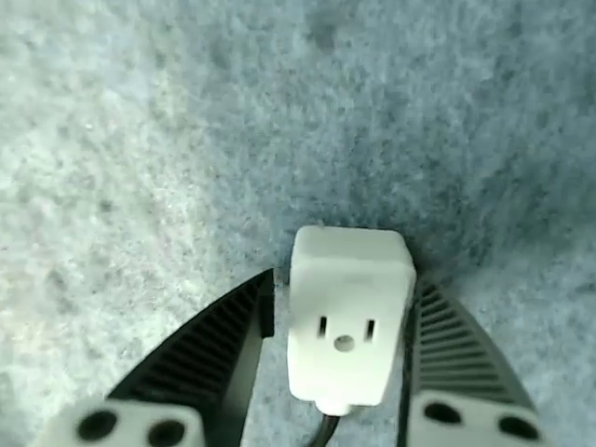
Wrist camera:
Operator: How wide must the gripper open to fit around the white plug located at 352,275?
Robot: 2.8 centimeters
